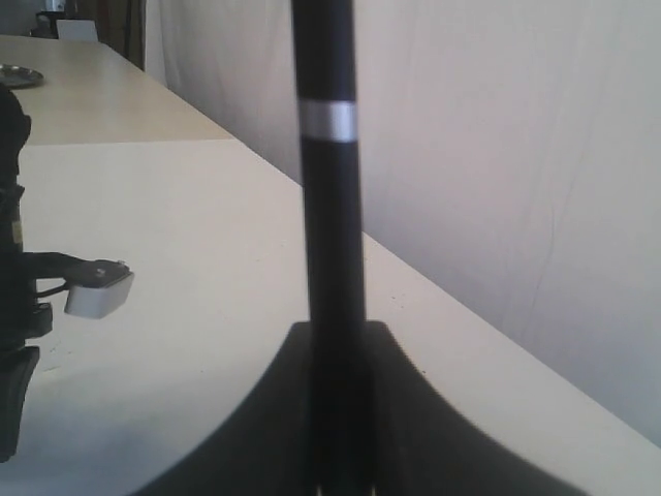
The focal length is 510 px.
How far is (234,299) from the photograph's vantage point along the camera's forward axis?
1.926 ft

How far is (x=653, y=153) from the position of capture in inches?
20.60

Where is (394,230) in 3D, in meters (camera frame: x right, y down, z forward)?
(0.115, 0.009, 0.898)

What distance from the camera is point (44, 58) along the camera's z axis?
5.682 ft

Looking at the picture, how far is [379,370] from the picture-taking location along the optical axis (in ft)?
0.316

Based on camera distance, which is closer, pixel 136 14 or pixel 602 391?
pixel 602 391

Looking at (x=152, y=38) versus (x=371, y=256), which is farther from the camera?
(x=152, y=38)

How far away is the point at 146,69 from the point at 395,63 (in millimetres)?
1527

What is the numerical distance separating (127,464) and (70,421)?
0.066 meters

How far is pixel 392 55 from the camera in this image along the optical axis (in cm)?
84.4

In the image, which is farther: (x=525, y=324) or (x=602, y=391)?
(x=525, y=324)

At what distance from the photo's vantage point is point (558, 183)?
2.032 ft

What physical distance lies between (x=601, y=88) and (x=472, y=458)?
594 millimetres

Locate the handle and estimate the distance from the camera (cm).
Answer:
(331, 207), 8.5 cm

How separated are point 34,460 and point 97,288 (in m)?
0.135

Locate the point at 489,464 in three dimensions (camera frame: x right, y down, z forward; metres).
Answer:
(0.021, 0.031, 0.067)

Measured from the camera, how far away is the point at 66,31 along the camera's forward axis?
243.0 centimetres

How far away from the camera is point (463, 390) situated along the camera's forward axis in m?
0.500
